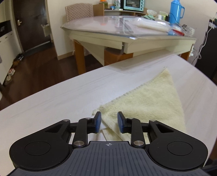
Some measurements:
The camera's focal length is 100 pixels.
If you measured straight from pixel (180, 70) to the chair near (79, 11) with a ruler, what would you get, in centimeters? Just the number.
=> 155.5
What is the depth separation between the white table near (54, 103) and the chair near (79, 11), the farther of the two, in centimeters? Just the number.
=> 93.3
Taking depth into account, what's the distance between the white table near (54, 103) and pixel (173, 107), in centimeters? Just the number.
=> 28.5
For this image, determine the depth of pixel (180, 70). (in centimeters) Just the number.
=> 32.2
The cream towel near (146, 98) — depth, in centimeters? Just the number.
=> 23.0
